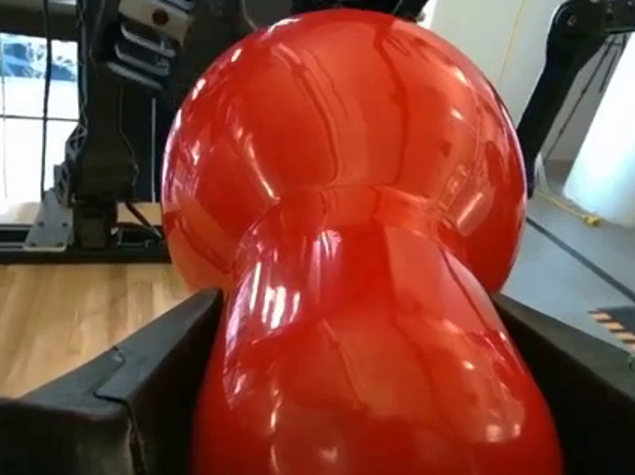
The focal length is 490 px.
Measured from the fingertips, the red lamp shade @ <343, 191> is 0.029 m away.
